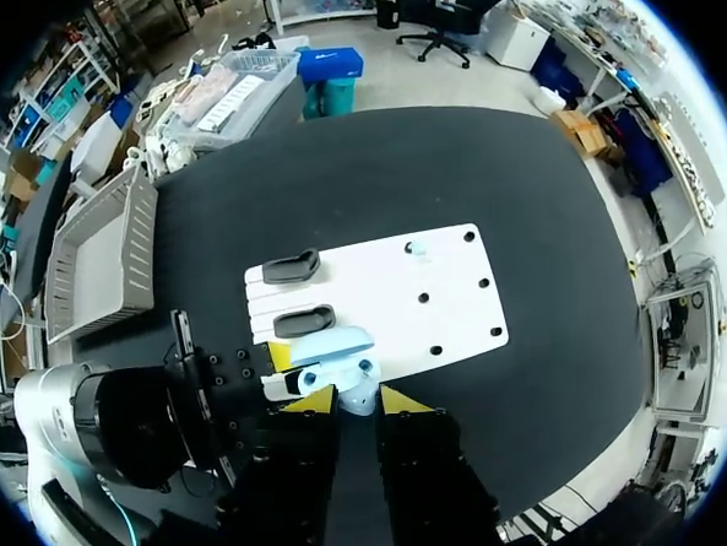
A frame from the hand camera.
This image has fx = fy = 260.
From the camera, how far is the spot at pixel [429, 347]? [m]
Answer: In this image, the depth of the spot at pixel [429, 347] is roughly 0.274 m.
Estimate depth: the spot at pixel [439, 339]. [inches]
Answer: Relative to the camera, the spot at pixel [439, 339] sits at a depth of 10.9 in.
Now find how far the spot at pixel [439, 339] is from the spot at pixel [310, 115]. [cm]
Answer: Straight-line distance, the spot at pixel [310, 115] to the spot at pixel [439, 339]: 136.6 cm.
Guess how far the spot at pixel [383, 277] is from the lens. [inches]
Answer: The estimated depth of the spot at pixel [383, 277] from the camera is 11.6 in.
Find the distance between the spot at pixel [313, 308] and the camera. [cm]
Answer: From where the picture was taken, the spot at pixel [313, 308] is about 25.6 cm away.
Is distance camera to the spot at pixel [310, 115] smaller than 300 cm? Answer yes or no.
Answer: yes
